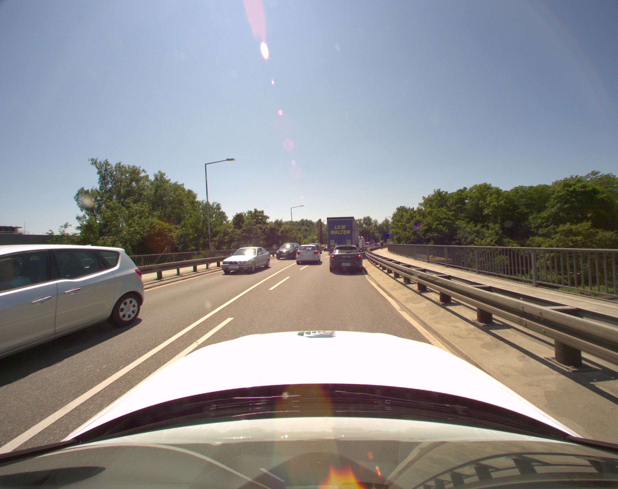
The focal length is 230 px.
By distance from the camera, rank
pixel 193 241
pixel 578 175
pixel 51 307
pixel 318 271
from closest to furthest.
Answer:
pixel 51 307
pixel 318 271
pixel 193 241
pixel 578 175

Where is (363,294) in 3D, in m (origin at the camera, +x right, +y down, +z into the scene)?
(1.54, 1.53, 7.04)

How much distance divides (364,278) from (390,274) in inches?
47.0

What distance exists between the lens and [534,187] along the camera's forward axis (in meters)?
60.9

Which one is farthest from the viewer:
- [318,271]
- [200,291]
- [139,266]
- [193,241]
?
[193,241]

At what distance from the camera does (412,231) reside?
5313 cm

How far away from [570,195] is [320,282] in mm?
72857

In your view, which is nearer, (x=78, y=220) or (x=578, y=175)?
(x=78, y=220)

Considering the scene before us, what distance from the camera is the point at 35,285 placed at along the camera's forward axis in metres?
3.00

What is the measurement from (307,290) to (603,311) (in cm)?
3993

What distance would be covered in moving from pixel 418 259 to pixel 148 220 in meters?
49.6

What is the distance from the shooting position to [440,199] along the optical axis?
68.6 m

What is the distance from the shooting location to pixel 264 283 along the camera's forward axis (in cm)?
907

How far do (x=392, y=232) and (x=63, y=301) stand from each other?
6037 centimetres

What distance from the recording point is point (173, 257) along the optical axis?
15.0 m

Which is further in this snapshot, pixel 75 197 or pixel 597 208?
pixel 75 197

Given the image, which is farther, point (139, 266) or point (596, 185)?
point (596, 185)

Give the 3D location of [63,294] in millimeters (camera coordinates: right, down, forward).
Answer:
(-3527, 713, 3262)

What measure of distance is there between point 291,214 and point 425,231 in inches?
1189

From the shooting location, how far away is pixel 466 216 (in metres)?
64.1

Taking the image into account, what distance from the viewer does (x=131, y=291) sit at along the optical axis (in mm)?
4585

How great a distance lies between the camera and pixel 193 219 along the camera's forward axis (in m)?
49.2

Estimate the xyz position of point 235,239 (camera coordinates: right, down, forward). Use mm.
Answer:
(-13897, -715, 41365)
